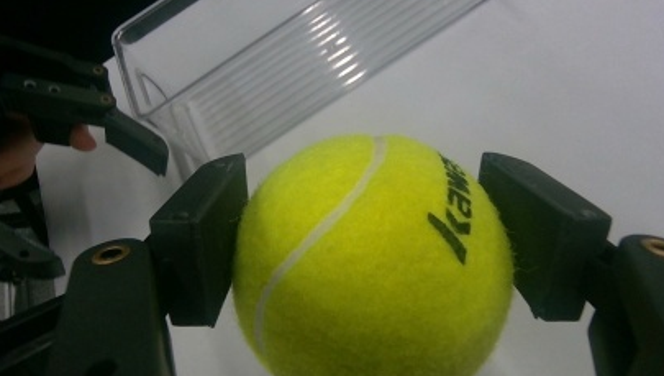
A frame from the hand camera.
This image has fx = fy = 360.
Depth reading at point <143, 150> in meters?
0.202 m from the camera.
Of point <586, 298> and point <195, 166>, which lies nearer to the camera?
Point <586, 298> is nearer.
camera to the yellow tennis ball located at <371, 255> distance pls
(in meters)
Depth: 0.065 m.
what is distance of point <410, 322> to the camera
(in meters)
0.064 m or so.
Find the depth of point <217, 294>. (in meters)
Close to 0.078 m.
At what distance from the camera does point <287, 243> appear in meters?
0.070 m from the camera.
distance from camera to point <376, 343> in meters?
That's 0.064 m.
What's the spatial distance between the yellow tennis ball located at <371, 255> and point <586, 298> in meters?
Close to 0.046 m.
